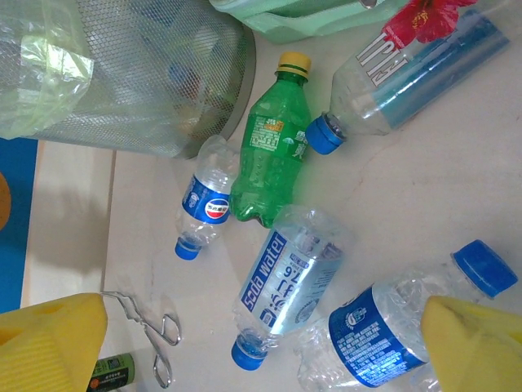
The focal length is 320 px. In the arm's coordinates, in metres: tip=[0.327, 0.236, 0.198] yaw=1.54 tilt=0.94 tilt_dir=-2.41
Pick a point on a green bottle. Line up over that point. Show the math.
Green bottle: pixel (274, 142)
Where the gripper would land: (424, 277)
Gap right in the image: about -0.110 m
Gap up in the image: about 0.108 m
Image right, in the arm's axes = (cos(yaw), sin(yaw)) = (cos(1.54), sin(1.54)) = (0.031, 1.000)
Image up, in the arm's axes = (-sin(yaw), cos(yaw)) = (-1.000, 0.031)
Move = gap right * image right + gap up * image up = -0.110 * (0.031, 1.000) + 0.108 * (-1.000, 0.031) = (-0.111, -0.107) m
Goal = tip + move = (0.327, 0.236) + (-0.111, -0.107) = (0.216, 0.129) m
Length of the move = sqrt((-0.111)^2 + (-0.107)^2) = 0.154 m
Lined up to begin with (within 0.02 m)? 0.154 >= 0.02, so no
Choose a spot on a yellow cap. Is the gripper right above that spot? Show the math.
Yellow cap: pixel (292, 61)
Where the gripper would land: (424, 277)
Gap right in the image: about -0.097 m
Gap up in the image: about 0.183 m
Image right, in the arm's axes = (cos(yaw), sin(yaw)) = (cos(1.54), sin(1.54)) = (0.031, 1.000)
Image up, in the arm's axes = (-sin(yaw), cos(yaw)) = (-1.000, 0.031)
Move = gap right * image right + gap up * image up = -0.097 * (0.031, 1.000) + 0.183 * (-1.000, 0.031) = (-0.186, -0.091) m
Goal = tip + move = (0.327, 0.236) + (-0.186, -0.091) = (0.141, 0.145) m
Length of the move = sqrt((-0.186)^2 + (-0.091)^2) = 0.207 m
Lined up (within 0.02 m)? 0.207 >= 0.02, so no
